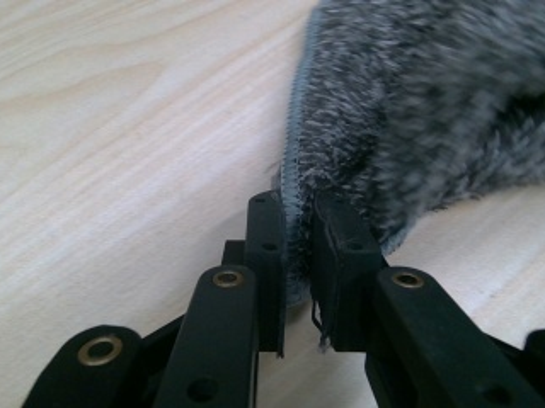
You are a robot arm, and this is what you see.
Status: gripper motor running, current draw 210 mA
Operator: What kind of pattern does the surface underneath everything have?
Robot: It has a pale wood-grain pattern with faint streaks.
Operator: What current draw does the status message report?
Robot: 210 mA
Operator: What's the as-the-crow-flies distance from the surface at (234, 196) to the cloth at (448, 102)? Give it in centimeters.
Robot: ~6.8 centimeters
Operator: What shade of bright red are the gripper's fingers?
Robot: They aren't red; they're black.
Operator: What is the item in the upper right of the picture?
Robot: It is a fuzzy, dark grey cloth.
